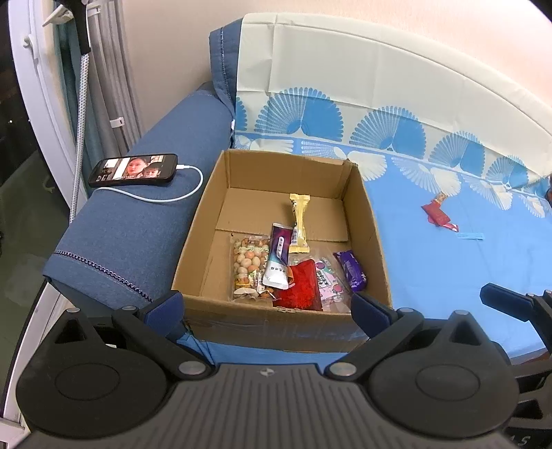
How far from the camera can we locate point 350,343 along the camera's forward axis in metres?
0.336

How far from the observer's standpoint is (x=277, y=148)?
735 millimetres

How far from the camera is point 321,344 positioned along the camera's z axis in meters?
0.344

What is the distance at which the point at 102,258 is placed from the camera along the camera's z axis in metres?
0.279

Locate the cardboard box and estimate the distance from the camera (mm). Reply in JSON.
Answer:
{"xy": [207, 242], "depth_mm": 440}

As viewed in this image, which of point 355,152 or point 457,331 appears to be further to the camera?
point 355,152

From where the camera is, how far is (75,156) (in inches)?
31.54

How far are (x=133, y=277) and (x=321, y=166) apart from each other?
402 mm

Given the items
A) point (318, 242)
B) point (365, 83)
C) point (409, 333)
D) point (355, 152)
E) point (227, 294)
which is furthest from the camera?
point (355, 152)

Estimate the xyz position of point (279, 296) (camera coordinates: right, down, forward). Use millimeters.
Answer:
(16, 98, 381)

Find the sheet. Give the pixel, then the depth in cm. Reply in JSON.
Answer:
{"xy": [431, 276], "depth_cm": 45.9}

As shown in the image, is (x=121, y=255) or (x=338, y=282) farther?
(x=338, y=282)

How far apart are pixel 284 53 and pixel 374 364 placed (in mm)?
752

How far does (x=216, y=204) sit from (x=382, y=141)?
0.564 m

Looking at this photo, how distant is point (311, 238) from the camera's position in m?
0.484

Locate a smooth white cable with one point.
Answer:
(165, 200)

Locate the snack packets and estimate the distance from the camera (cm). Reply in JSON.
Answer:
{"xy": [297, 266], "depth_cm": 41.7}

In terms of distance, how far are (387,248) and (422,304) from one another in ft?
0.485

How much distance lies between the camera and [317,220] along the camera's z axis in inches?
20.46

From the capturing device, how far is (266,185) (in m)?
0.560

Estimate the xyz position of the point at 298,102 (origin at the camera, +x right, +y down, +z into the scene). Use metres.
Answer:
(0.083, -0.372, 0.673)

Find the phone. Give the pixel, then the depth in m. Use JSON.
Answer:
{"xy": [135, 170], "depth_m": 0.378}
